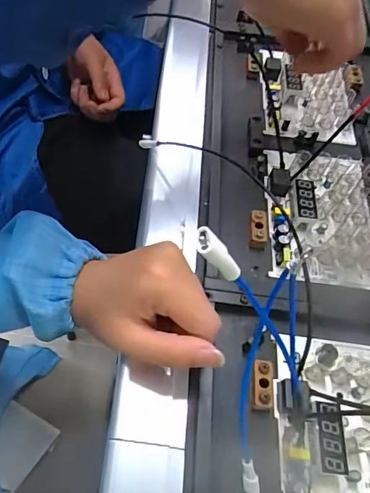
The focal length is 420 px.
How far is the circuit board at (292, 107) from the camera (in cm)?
42.6
